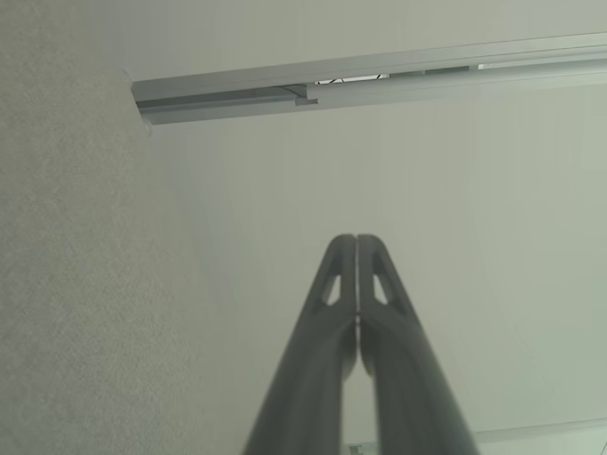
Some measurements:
How far back from the lens is the spot at (151, 204) in cm?

38.1 centimeters.

camera to the spot at (240, 146) distance pls
Answer in cm.

71.9 centimeters.

From the viewpoint of this shot, is the spot at (10, 77) under 10 centimeters away?

No.

Estimate depth: the spot at (526, 95). Answer in cm.

64.7 centimeters.

